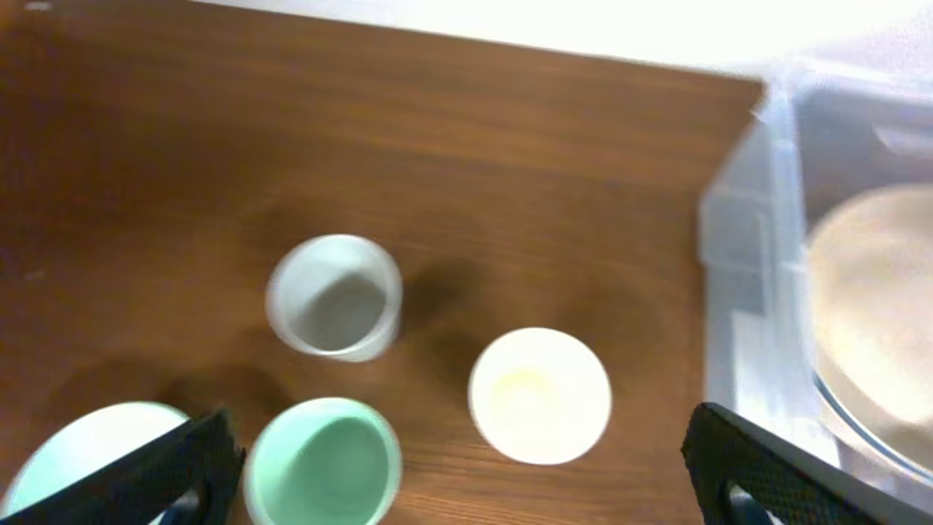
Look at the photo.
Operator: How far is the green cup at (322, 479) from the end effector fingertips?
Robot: About 10.7 inches straight-line.
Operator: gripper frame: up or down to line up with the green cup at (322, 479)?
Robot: Move down.
